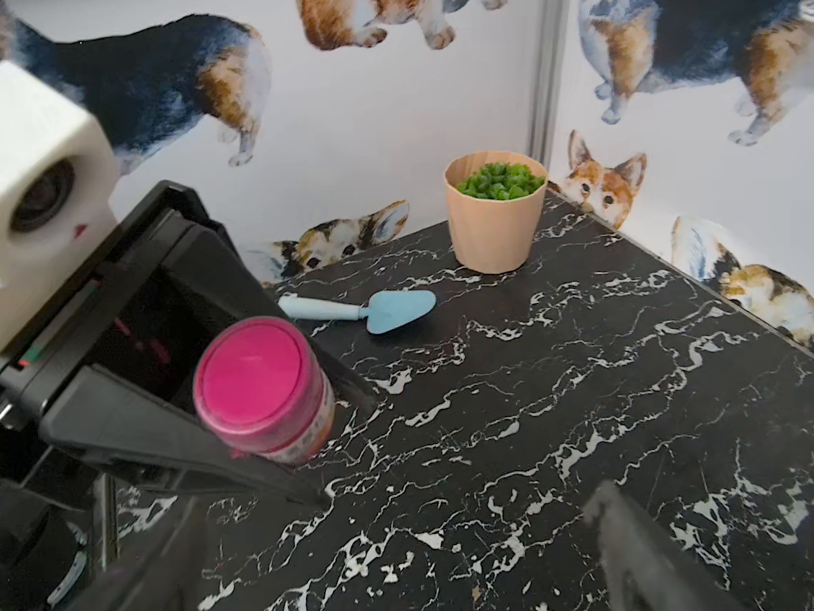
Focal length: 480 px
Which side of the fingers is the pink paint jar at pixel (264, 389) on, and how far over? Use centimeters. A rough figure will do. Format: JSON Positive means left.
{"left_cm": 4}
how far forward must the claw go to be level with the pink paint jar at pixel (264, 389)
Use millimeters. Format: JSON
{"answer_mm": 30}
